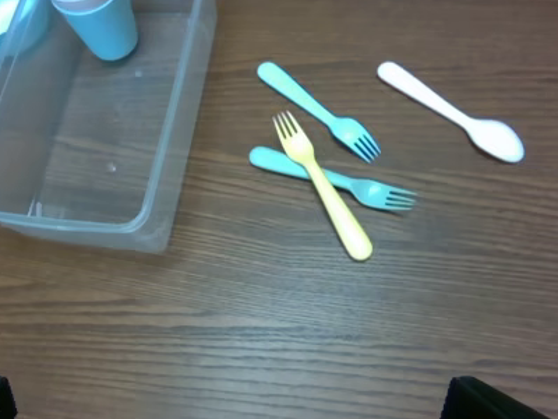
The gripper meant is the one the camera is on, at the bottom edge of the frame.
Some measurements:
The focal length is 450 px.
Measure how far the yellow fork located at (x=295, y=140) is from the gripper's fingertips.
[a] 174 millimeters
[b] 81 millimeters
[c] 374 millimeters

c

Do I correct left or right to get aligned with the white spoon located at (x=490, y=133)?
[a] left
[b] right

b

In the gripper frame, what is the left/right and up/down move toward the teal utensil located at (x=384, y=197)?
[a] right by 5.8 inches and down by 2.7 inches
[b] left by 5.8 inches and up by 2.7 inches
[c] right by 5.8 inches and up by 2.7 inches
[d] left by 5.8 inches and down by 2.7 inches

a

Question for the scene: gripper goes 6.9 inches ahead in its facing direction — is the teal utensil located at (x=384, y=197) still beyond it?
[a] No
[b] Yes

b

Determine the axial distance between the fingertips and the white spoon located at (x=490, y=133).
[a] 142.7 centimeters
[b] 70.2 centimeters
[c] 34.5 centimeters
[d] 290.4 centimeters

c

